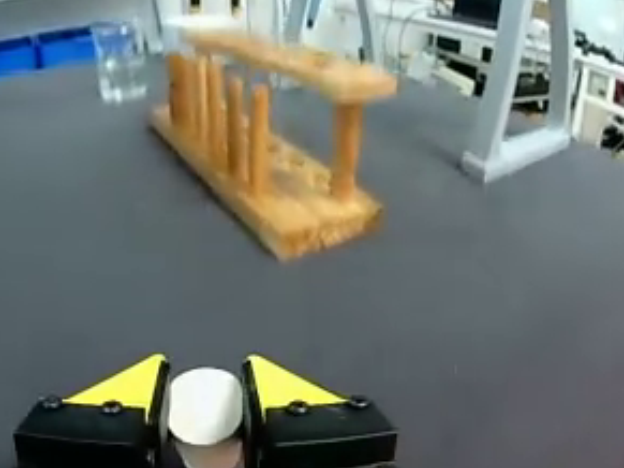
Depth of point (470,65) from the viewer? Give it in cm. Roughly 313.2 centimetres
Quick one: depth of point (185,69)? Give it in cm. Roughly 31.6 centimetres
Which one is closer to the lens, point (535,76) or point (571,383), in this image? Point (571,383)
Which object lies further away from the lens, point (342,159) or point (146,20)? Point (146,20)
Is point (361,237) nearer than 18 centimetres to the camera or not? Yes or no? No
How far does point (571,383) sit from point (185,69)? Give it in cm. Roughly 31.7 centimetres
